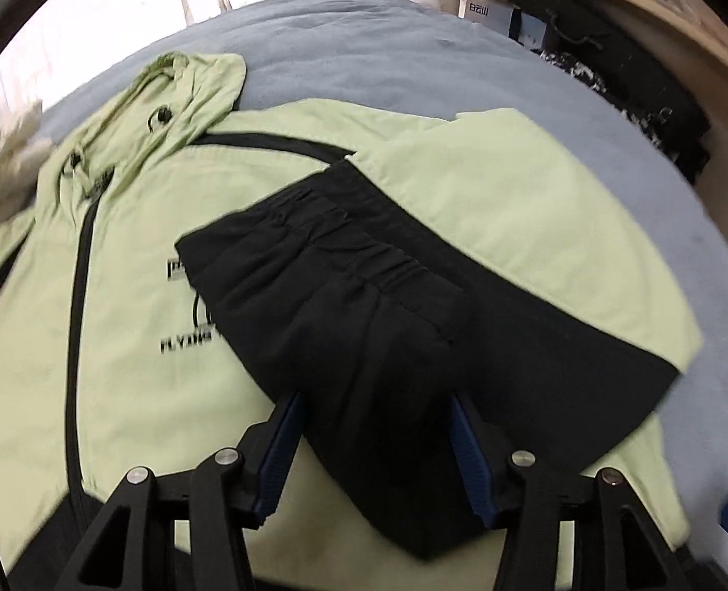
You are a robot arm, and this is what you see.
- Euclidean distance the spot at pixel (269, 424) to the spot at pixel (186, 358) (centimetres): 6
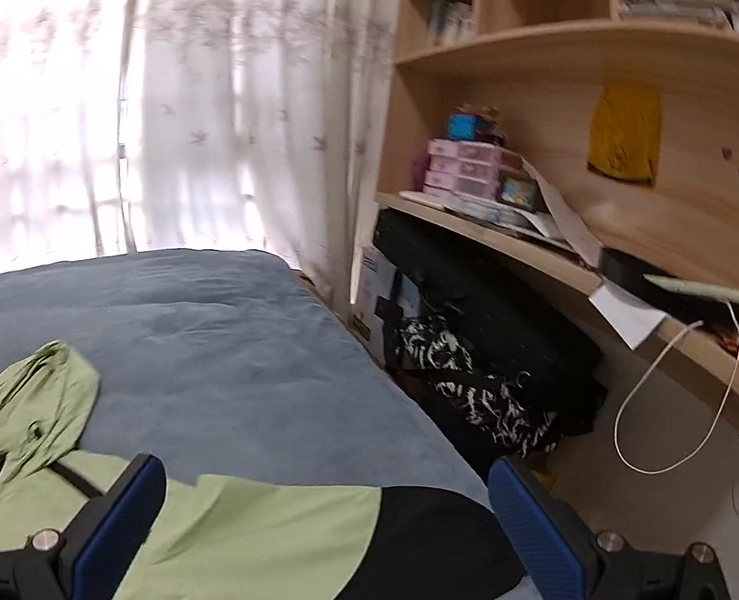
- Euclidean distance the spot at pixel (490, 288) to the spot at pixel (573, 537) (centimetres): 76
